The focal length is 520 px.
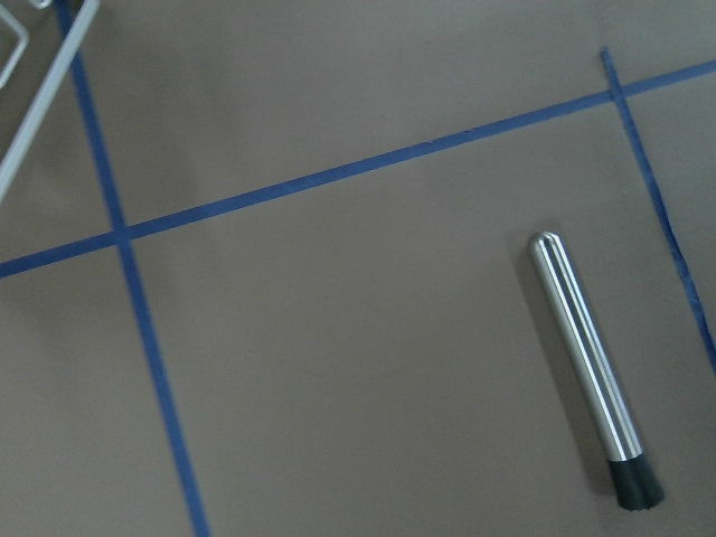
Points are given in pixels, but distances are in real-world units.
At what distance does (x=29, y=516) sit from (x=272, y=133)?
30.4cm

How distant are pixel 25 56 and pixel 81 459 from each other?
0.28 metres

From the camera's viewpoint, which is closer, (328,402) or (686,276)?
(328,402)

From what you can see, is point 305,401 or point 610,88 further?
point 610,88

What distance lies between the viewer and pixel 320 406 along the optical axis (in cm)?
36.7

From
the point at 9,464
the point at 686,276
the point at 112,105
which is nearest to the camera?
the point at 9,464

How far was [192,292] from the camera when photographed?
1.193 feet

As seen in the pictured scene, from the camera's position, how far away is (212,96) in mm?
381

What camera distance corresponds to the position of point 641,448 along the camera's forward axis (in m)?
0.38

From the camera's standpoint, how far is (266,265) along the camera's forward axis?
37.2 cm

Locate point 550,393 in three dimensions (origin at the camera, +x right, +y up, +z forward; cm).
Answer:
(14.4, -9.1, 39.0)

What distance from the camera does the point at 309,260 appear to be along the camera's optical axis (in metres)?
0.38

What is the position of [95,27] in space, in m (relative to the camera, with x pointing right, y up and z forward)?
(-0.190, 0.177, 0.375)

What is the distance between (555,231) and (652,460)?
7.46 inches

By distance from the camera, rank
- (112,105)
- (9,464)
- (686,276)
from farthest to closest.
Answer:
(686,276)
(112,105)
(9,464)

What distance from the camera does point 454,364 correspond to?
0.38 metres

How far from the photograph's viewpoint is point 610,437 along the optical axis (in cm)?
37.5

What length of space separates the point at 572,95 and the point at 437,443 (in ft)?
0.96

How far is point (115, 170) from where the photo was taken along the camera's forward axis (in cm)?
36.6

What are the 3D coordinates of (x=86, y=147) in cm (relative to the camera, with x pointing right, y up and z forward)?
(-19.1, 8.7, 36.5)

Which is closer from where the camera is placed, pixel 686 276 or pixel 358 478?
pixel 358 478

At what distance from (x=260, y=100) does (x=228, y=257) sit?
0.12 metres

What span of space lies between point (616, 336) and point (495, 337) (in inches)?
3.88
